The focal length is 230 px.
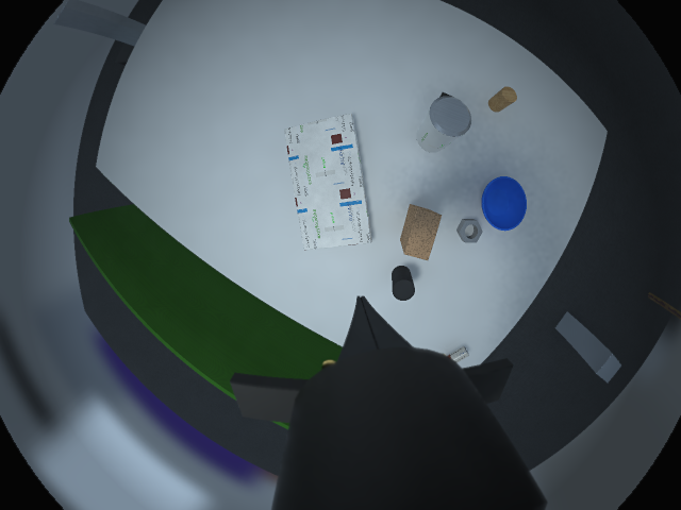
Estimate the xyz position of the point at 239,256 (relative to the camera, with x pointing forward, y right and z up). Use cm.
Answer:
(47.1, -21.6, -0.3)

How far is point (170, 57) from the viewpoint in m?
0.364

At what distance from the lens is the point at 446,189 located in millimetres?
360

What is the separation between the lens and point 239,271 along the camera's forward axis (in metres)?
0.482

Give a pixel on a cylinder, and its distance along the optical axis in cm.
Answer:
[402,283], 34.6 cm

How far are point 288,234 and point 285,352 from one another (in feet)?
1.336

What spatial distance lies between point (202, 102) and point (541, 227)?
76.8 cm

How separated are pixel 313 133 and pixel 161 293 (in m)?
0.639

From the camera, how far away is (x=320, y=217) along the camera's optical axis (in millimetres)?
389

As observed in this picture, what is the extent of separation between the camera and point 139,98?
0.412 metres

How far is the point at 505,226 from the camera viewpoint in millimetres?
331

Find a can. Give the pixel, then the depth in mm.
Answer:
(443,123), 220 mm

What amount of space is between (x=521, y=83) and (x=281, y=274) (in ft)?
2.065

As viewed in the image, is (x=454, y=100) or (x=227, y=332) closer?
(x=454, y=100)

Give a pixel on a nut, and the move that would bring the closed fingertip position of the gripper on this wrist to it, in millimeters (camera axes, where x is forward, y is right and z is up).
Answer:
[475,233], offset (195, 220, 70)

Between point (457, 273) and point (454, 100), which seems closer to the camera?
point (454, 100)

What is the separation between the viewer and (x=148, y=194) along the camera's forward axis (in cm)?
48.6

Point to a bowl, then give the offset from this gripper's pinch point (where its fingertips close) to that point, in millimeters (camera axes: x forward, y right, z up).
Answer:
(503, 203), offset (174, 277, 124)

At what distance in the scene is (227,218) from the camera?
1.486ft

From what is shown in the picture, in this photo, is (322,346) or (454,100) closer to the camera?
(454,100)

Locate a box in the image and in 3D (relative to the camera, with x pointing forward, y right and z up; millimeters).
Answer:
(419,232), at (294, 104, 30)

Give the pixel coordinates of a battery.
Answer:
(459,354)

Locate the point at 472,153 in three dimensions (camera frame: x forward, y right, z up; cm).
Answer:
(33.3, 22.8, 17.5)
